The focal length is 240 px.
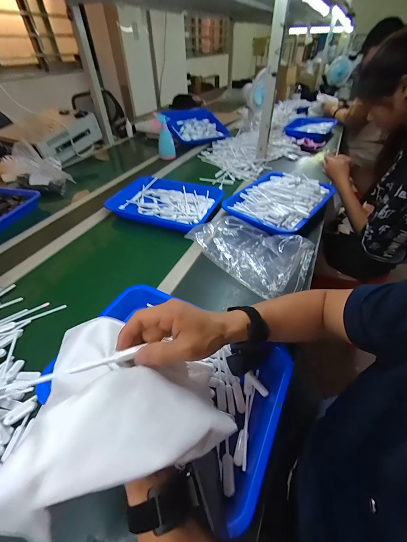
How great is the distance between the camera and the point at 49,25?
5.834ft

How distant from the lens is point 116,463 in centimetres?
18.2

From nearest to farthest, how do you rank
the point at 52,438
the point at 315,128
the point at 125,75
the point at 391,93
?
the point at 52,438
the point at 391,93
the point at 315,128
the point at 125,75

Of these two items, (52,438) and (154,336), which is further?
(154,336)

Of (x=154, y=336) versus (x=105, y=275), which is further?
(x=105, y=275)

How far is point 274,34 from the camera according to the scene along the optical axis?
0.806 metres

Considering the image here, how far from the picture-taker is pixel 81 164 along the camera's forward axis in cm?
122.3

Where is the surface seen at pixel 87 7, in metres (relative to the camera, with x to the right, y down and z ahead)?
(-0.833, -1.894, 1.694)

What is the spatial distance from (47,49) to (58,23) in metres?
0.202

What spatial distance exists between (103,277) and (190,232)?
1.132 ft

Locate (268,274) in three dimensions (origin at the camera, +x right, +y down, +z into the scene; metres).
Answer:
(0.157, 0.009, 0.568)

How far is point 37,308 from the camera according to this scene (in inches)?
21.24

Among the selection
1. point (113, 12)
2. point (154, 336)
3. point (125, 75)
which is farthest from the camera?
point (125, 75)

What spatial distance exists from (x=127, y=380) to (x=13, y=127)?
4.946 feet

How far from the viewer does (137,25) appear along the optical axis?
2.002 metres

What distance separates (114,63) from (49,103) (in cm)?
81.5

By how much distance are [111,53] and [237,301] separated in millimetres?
2561

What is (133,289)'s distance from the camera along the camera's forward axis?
51.3 cm

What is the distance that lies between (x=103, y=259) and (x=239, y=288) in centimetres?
48.4

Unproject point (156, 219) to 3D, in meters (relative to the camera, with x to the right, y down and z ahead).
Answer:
(-0.147, -0.162, 0.738)

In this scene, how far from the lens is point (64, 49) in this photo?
1.914 metres

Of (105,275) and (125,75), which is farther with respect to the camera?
(125,75)

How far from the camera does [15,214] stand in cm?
77.7
